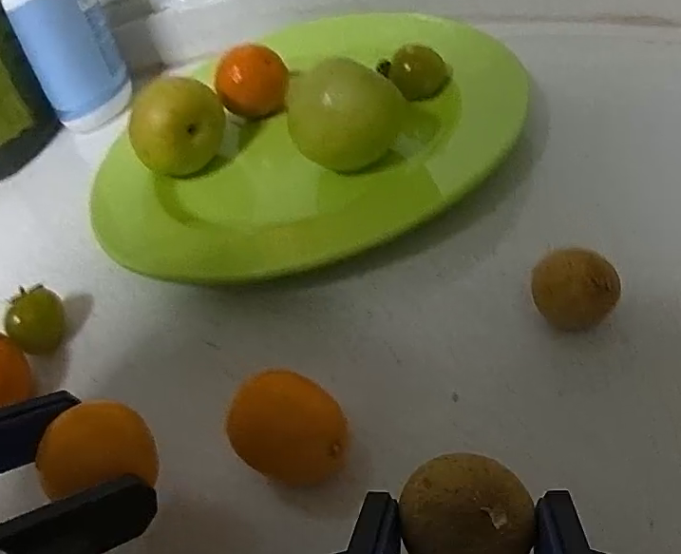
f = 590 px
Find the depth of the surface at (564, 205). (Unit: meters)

0.22

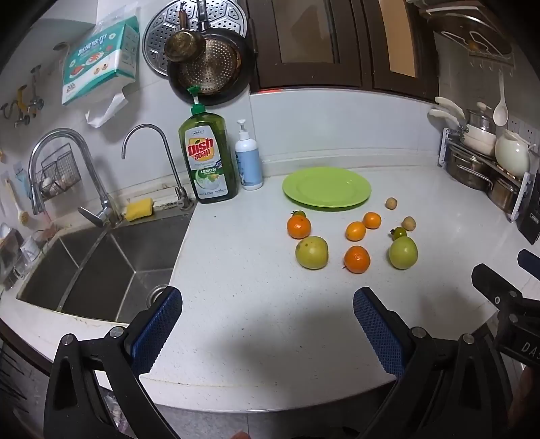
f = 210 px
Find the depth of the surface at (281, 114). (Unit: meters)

0.51

